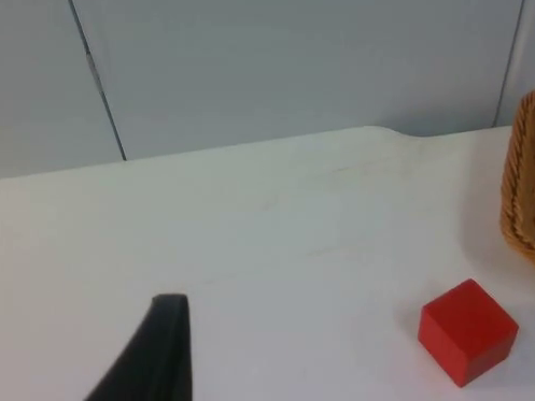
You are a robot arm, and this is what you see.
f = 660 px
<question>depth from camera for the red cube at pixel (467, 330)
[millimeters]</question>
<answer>Roughly 472 millimeters</answer>
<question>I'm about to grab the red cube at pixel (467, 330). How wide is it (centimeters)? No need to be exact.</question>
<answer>Roughly 6 centimeters</answer>
